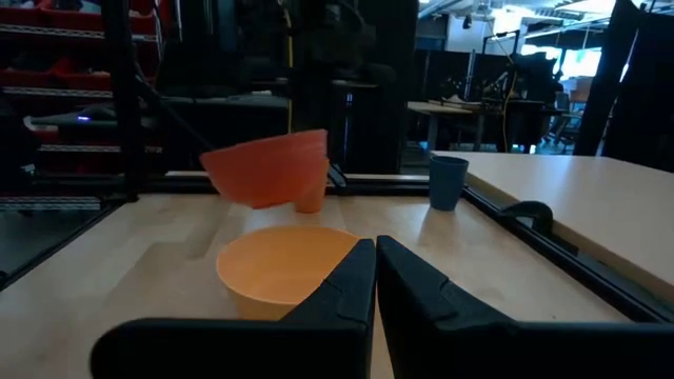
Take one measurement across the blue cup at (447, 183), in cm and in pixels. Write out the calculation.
Real span: about 6.8 cm
Opposite edges: (430, 183), (463, 183)
Span in the image = 463 - 430 = 33 px
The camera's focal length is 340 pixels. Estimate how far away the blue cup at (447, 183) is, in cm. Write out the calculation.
Depth = focal length * real span / span in the image = 340 * 6.8 / 33 = 70.1 cm
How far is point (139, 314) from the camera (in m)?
0.36
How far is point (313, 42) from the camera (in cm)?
38.2
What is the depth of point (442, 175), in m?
0.70
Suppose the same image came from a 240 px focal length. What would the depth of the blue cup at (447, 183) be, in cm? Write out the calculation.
Depth = focal length * real span / span in the image = 240 * 6.8 / 33 = 49.5 cm
